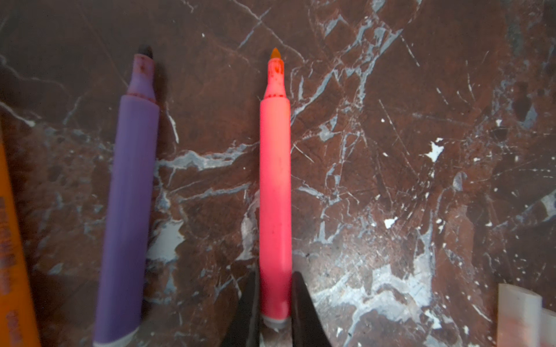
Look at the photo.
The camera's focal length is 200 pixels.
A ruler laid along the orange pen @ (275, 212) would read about 0.12 m.
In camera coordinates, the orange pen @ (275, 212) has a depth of 0.09 m.
